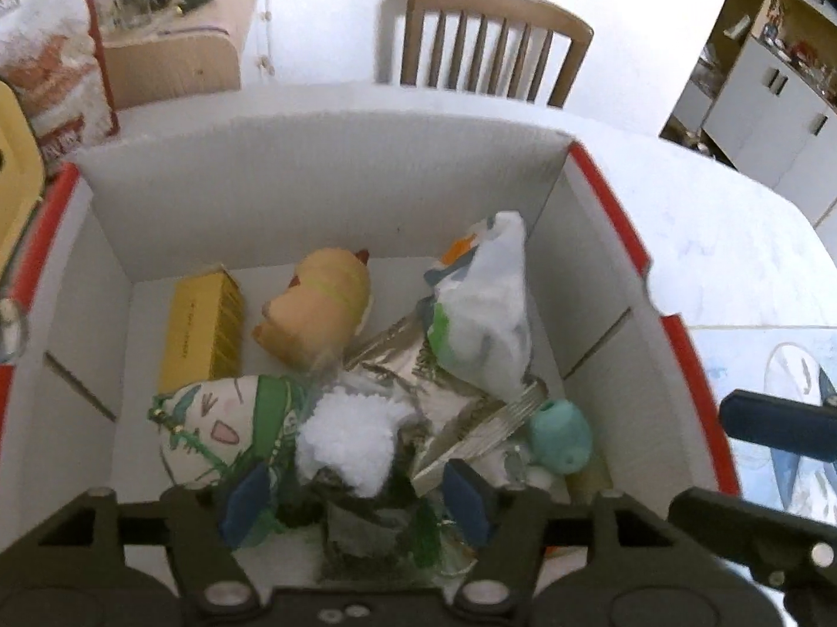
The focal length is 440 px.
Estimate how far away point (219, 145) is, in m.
0.186
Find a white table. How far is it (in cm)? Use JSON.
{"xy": [721, 247], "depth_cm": 33.6}
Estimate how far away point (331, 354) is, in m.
0.204
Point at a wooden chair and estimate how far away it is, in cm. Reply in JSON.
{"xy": [494, 6], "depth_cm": 67.7}
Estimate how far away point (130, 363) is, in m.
0.233
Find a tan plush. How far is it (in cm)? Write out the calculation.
Position in the image: (319, 312)
Endpoints: (290, 281), (356, 335)
Span in pixels = sqrt((356 - 290)**2 + (335 - 281)**2) = 85 px
Real span ~ 4.2 cm
Distance from the camera = focal length * real span / span in pixels = 440 * 4.2 / 85 = 21.7 cm
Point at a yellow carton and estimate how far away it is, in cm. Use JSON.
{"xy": [204, 332], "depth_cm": 20.3}
